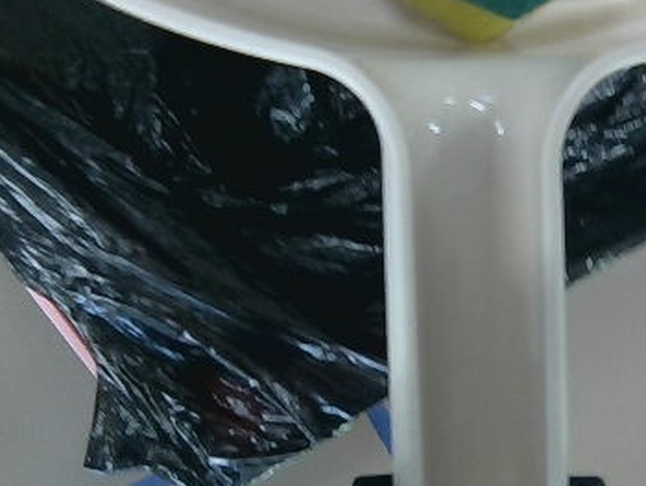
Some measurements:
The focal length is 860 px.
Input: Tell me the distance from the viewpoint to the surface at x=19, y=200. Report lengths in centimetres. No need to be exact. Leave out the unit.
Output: 30
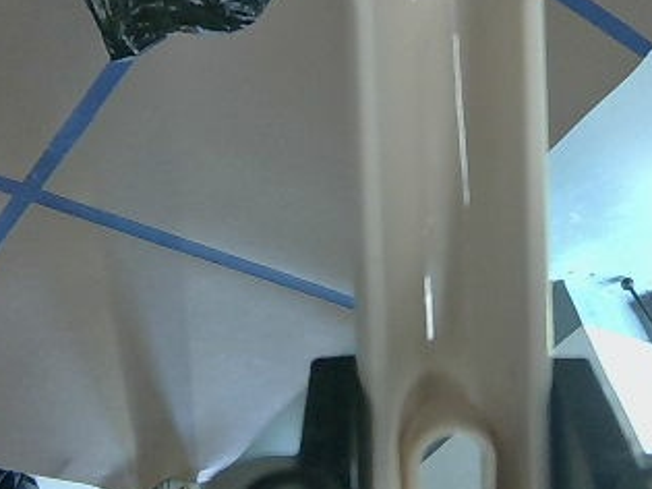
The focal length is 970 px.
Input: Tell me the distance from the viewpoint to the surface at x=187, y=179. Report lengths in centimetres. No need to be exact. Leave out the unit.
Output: 51
